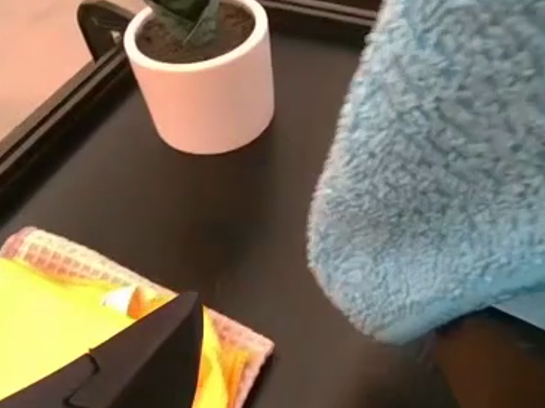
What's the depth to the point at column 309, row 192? about 32.3 centimetres
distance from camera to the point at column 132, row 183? about 34.4 centimetres
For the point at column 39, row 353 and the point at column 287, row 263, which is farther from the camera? the point at column 287, row 263
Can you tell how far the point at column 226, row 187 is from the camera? about 33.3 centimetres
